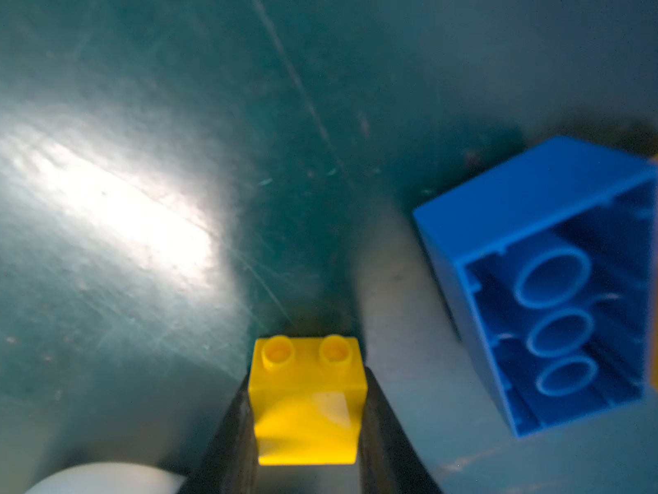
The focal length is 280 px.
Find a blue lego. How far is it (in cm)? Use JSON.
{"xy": [513, 230], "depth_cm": 4.6}
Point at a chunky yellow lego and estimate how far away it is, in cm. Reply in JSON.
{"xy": [307, 379], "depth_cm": 7.3}
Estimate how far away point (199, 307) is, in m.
0.08
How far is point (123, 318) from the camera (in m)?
0.08
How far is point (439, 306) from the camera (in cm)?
8.2
